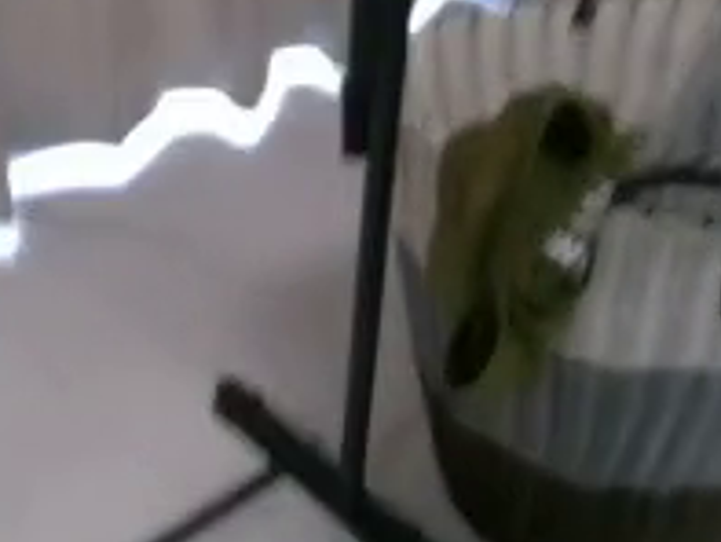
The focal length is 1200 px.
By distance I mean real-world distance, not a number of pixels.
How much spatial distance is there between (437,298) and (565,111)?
0.187m

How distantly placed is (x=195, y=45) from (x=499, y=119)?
89.9cm

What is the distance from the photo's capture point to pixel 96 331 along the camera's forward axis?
143.1 centimetres

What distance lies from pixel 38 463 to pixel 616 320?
661 millimetres

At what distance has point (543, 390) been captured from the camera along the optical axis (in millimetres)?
1017

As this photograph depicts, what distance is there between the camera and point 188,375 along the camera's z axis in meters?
1.394

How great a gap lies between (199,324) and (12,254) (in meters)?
0.273

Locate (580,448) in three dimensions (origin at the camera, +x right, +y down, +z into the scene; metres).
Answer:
(0.177, 0.150, 1.050)

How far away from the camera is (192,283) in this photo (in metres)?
1.505

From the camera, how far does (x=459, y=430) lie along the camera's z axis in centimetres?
114.2

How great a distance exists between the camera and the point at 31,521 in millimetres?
1217

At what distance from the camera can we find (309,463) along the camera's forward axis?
1.263 m

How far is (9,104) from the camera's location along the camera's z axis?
1.487m

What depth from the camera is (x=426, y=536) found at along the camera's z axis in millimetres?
1226

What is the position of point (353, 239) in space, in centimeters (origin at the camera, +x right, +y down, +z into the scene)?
(-1.9, -3.9, 158.3)

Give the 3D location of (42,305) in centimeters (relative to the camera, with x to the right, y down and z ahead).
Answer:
(-40.1, 4.5, 145.3)

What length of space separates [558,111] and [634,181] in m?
0.076
